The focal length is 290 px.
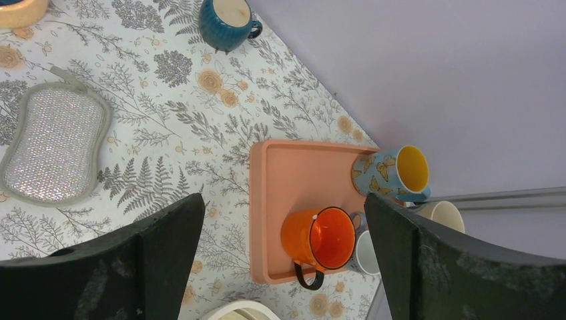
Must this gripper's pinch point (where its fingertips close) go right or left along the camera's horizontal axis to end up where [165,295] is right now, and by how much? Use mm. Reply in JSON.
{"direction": "left", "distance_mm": 42}

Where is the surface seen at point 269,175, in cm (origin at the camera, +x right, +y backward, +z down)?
(-2.7, -48.4, 2.1)

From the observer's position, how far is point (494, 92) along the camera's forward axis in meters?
0.441

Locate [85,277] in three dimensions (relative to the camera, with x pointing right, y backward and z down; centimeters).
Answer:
(-4.4, -6.2, 2.5)

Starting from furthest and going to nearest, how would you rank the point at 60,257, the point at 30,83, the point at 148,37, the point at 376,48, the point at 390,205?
the point at 376,48
the point at 148,37
the point at 30,83
the point at 390,205
the point at 60,257

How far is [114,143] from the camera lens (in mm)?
390

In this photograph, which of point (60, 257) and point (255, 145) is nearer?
point (60, 257)

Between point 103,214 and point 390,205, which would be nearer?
point 390,205

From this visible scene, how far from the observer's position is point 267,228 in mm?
464

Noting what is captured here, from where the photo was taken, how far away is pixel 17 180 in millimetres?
320

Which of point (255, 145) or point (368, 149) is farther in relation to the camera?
point (368, 149)

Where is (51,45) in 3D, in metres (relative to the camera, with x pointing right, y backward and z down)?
(-0.306, -0.372, -0.154)

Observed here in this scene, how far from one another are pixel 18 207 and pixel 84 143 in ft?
0.325

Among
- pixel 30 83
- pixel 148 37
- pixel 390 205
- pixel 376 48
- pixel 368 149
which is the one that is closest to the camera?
pixel 390 205

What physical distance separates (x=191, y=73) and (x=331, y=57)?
0.261 m

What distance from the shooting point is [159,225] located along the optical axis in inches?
3.89

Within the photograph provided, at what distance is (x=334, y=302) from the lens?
52.4 cm

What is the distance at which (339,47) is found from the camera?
52.6cm

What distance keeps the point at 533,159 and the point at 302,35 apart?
1.522ft

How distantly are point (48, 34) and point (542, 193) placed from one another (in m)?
0.818

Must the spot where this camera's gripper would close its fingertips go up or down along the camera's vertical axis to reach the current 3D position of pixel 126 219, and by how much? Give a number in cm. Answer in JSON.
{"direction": "down", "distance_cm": 5.7}

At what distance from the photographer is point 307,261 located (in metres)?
0.418

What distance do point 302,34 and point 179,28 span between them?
0.725 feet

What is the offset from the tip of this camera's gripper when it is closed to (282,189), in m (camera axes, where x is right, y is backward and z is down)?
(-0.004, -0.344, 0.027)

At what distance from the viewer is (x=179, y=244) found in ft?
0.379

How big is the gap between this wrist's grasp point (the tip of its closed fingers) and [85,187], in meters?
0.317

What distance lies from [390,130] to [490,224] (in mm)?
274
